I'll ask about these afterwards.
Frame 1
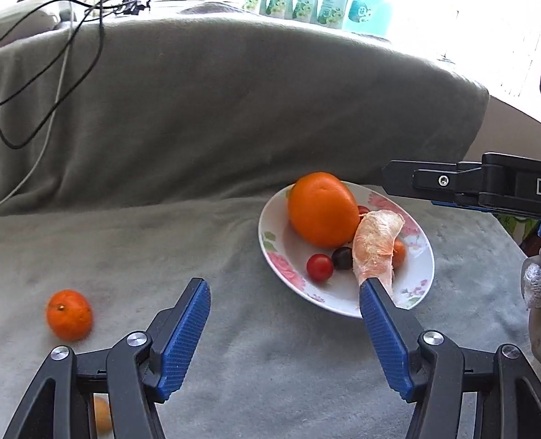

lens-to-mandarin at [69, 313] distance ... 165 millimeters.
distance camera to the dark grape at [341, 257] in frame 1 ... 259 millimeters.
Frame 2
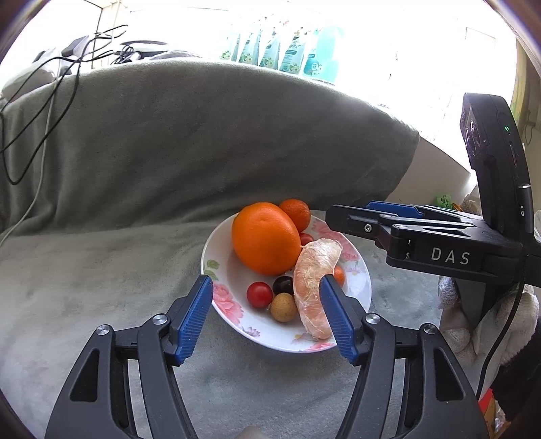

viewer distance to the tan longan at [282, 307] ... 174 millimeters.
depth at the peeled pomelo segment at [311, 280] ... 174 millimeters.
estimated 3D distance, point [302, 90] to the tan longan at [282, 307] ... 244 millimeters.
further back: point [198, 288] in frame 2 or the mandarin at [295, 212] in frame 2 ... The mandarin at [295, 212] in frame 2.
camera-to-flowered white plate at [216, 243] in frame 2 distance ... 209 millimeters.
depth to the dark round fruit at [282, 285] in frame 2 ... 196 millimeters.
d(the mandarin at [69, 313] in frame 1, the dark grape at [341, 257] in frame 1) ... 240 millimeters.
